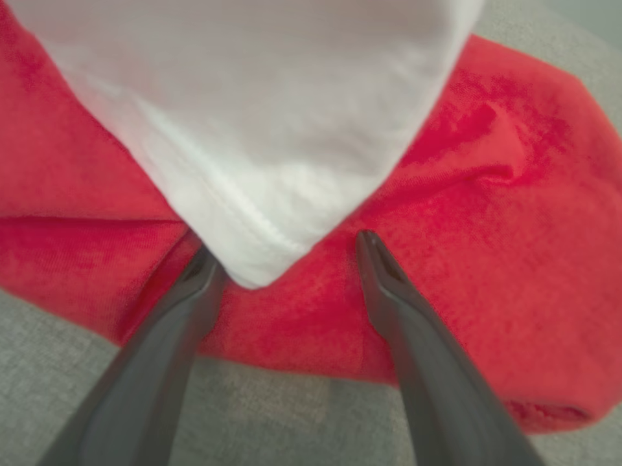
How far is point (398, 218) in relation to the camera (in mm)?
108

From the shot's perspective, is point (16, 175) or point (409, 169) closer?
point (16, 175)

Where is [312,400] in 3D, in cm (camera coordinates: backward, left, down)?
(-9.5, 0.0, 5.0)

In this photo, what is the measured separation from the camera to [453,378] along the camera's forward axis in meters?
0.064

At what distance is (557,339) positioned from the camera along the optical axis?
0.090 meters

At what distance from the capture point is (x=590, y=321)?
0.298ft

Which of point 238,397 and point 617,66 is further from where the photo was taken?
point 617,66

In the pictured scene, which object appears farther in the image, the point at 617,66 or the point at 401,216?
the point at 617,66

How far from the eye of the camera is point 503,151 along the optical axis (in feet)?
0.353

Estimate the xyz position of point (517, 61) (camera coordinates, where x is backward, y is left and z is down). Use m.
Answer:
(-0.115, -0.074, -0.062)

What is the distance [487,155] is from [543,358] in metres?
0.062

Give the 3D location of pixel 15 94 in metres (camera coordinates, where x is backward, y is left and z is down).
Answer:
(-0.068, 0.072, -0.034)

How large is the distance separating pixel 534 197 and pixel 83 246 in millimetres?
131

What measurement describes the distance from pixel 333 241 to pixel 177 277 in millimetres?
48

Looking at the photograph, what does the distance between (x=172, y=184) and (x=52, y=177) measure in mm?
26

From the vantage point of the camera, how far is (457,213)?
0.108 metres

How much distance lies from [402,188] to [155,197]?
0.074 metres

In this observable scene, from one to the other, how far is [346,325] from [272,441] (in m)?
0.040

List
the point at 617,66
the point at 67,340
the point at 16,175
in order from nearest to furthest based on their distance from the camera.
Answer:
1. the point at 16,175
2. the point at 67,340
3. the point at 617,66

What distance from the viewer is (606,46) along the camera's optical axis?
21.3 centimetres

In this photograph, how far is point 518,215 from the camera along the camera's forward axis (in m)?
0.104

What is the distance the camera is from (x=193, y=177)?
0.241ft

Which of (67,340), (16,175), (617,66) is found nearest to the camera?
(16,175)
